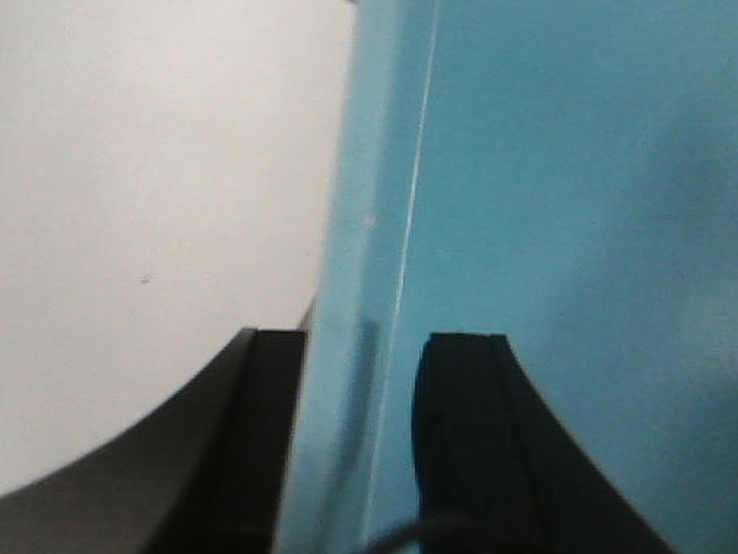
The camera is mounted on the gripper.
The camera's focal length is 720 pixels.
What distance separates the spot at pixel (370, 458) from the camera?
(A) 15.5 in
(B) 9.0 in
(B) 9.0 in
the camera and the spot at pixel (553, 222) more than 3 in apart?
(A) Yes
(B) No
(A) Yes
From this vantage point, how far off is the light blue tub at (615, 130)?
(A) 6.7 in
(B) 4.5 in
(A) 6.7 in
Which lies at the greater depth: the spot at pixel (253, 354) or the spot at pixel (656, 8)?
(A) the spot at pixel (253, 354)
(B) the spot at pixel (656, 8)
(B) the spot at pixel (656, 8)
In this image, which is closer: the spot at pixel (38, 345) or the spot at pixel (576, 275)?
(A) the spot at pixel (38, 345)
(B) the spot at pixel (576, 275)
(B) the spot at pixel (576, 275)
